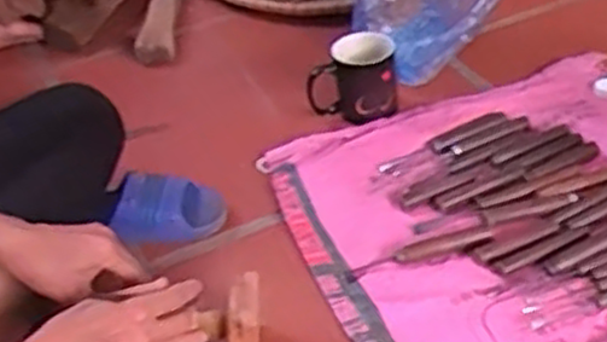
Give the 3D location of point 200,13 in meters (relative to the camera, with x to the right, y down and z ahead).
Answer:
(-0.147, -0.228, 1.308)

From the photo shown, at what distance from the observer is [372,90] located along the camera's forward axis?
3.504 feet

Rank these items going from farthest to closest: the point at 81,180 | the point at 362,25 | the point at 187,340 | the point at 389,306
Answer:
the point at 362,25 > the point at 81,180 > the point at 389,306 > the point at 187,340

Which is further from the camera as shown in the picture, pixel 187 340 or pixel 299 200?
pixel 299 200

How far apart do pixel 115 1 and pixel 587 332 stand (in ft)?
2.667

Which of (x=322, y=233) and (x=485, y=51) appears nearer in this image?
(x=322, y=233)

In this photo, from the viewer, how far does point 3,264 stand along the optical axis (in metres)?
0.787

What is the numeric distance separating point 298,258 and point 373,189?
0.454 ft

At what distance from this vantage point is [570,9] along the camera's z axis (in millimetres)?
1240

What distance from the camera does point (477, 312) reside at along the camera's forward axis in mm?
840

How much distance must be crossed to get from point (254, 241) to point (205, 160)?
21.2cm

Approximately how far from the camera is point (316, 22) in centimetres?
130.0

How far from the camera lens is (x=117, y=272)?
0.780m

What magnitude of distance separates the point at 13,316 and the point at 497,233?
47.3 centimetres

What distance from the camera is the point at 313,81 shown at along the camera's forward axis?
42.75 inches

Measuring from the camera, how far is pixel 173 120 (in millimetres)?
1158

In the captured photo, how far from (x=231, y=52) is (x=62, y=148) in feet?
1.220

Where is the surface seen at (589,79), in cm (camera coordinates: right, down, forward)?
(37.5, -12.1, 111.9)

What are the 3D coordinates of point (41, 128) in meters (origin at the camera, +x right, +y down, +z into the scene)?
(-0.257, -0.042, 0.911)

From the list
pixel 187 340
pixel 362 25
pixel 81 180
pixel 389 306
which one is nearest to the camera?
pixel 187 340

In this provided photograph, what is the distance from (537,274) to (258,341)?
285mm

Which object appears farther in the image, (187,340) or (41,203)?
(41,203)

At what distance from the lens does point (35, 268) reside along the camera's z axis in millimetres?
780
